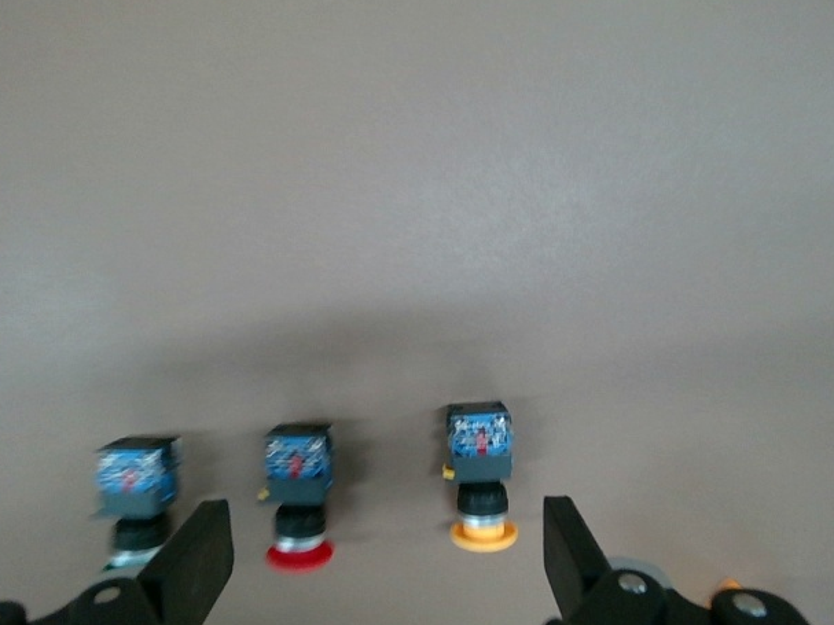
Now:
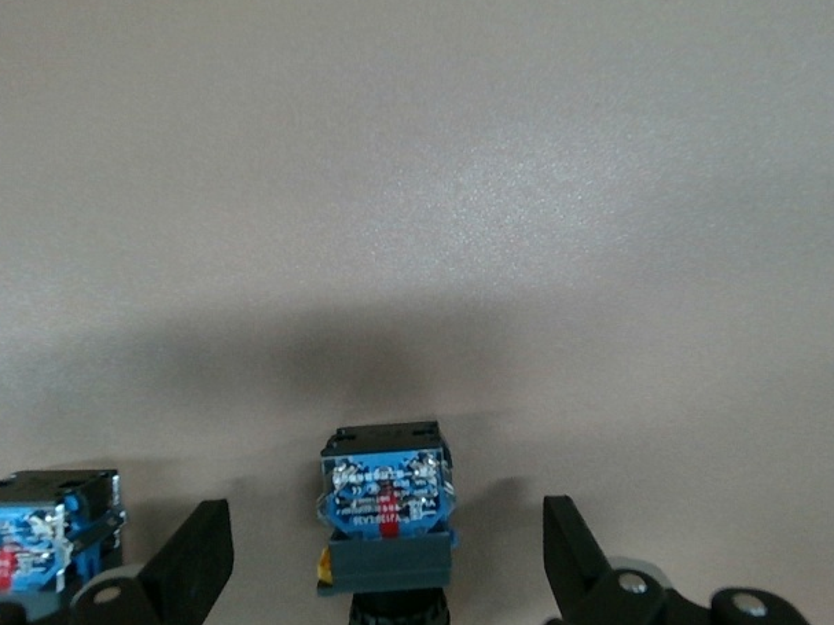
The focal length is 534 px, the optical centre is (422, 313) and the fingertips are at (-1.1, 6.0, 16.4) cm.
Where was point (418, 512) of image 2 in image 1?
[497, 444]
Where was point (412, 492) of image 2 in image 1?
[494, 434]
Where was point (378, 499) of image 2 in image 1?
[477, 437]
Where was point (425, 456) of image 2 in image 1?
[499, 417]
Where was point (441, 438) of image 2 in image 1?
[505, 408]
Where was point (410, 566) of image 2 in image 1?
[490, 469]
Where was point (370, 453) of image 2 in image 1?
[473, 415]
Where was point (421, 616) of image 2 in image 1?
[495, 494]
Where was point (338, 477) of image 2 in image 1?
[458, 426]
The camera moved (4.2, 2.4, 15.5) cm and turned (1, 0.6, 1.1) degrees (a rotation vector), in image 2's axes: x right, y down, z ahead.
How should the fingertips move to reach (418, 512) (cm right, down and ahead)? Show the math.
Match in image 1: (497, 444)
Lens distortion: small
Corrected for the turn = (497, 444) rotated by (-1, -0.6, -1.1) degrees = (494, 452)
Shift in x = 494 − 418 = 76 px
Pixels from centre = 494 − 422 = 72 px
Depth = (focal length × move right − pixels from centre × move ahead) ÷ shift = (534 × 4.2 − 72 × 15.5) ÷ 76 = (2242.8 − 1116) ÷ 76 = 1126.8 ÷ 76 = 14.8 cm
Right of the camera = (x − centre x) × depth ÷ focal length = (418 − 422) × 14.8 ÷ 534 = -0.1 cm
Down from the camera = (y − centre y) × depth ÷ focal length = (512 − 313) × 14.8 ÷ 534 = 5.5 cm
Offset = (right, down, depth) − fingertips = (-0.1, 5.5, 14.8) − (-1.1, 6.0, 16.4) = (1.0, -0.5, -1.6) cm
Between the fingers? yes
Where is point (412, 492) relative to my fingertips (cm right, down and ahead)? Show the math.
Match in image 1: (494, 434)
Lens distortion: small
Corrected for the turn = (494, 434) rotated by (-1, -0.6, -1.1) degrees = (491, 442)
Shift in x = 491 − 412 = 79 px
Pixels from centre = 491 − 422 = 69 px
Depth = (focal length × move right − pixels from centre × move ahead) ÷ shift = (534 × 4.2 − 69 × 15.5) ÷ 79 = (2242.8 − 1069.5) ÷ 79 = 1173.3 ÷ 79 = 14.9 cm
Right of the camera = (x − centre x) × depth ÷ focal length = (412 − 422) × 14.9 ÷ 534 = -0.3 cm
Down from the camera = (y − centre y) × depth ÷ focal length = (492 − 313) × 14.9 ÷ 534 = 5.0 cm
Offset = (right, down, depth) − fingertips = (-0.3, 5.0, 14.9) − (-1.1, 6.0, 16.4) = (0.8, -1.0, -1.5) cm
Between the fingers? maybe
